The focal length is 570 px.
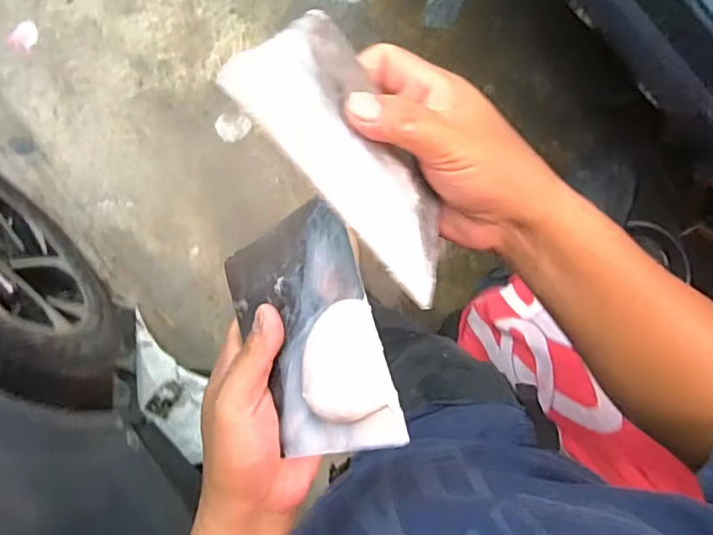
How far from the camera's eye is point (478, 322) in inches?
43.43

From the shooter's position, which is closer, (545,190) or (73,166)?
(545,190)

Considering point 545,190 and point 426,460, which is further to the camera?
point 426,460

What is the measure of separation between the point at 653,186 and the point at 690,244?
0.17 metres

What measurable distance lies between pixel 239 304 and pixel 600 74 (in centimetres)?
136.7

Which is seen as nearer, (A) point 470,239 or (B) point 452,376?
(A) point 470,239

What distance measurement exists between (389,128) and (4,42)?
4.862ft

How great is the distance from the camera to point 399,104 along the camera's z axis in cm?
28.4

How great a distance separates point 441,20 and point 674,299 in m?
1.29

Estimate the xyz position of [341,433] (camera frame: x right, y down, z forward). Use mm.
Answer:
(-9, 92, 315)

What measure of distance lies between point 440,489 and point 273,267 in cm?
19.8

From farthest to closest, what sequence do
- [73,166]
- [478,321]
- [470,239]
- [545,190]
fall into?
[73,166] > [478,321] > [470,239] > [545,190]

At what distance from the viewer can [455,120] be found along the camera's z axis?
0.29 metres

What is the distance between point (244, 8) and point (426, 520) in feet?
4.51

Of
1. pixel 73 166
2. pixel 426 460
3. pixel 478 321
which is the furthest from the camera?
pixel 73 166

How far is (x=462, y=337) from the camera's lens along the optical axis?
113.0cm

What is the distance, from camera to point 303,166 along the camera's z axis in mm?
244

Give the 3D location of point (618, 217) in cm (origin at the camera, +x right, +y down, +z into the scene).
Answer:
(53.6, -10.2, 117.9)

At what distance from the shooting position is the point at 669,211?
1.47 meters

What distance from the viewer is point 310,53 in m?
0.27

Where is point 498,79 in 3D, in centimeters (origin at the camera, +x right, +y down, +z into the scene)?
(37.1, -49.0, 149.7)

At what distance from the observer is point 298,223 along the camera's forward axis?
331 millimetres

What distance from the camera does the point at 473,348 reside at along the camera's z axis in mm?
1112
